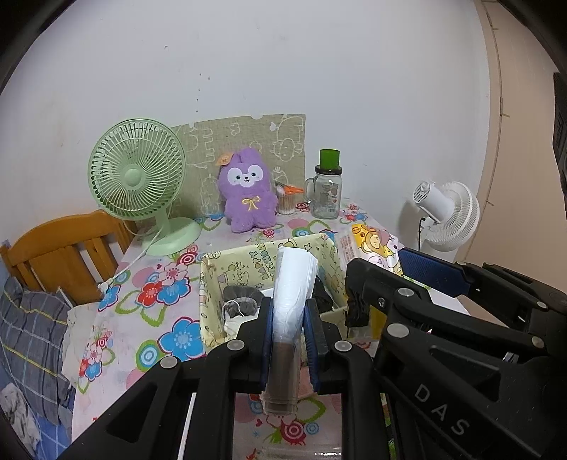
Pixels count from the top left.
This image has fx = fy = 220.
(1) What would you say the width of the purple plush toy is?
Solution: approximately 12.1 cm
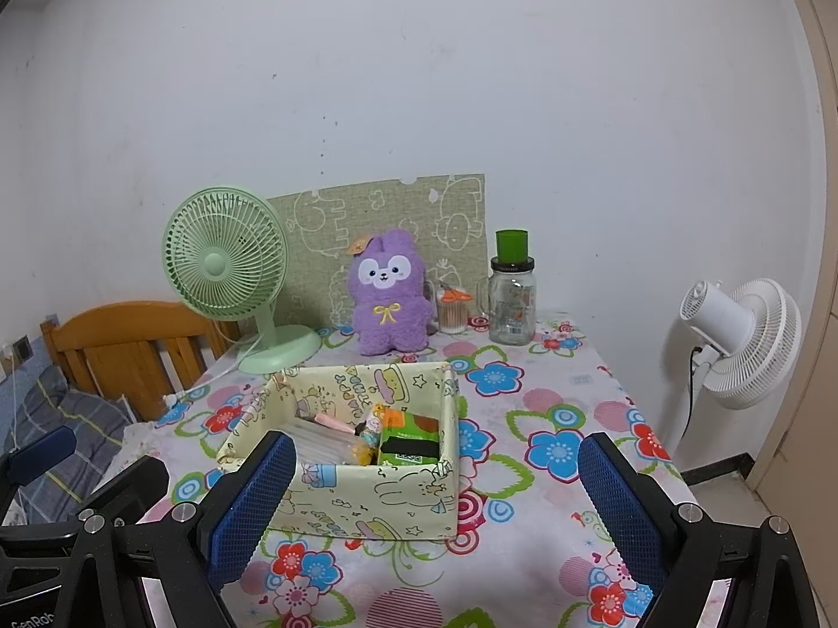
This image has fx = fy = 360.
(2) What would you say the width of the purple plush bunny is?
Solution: approximately 12.0 cm
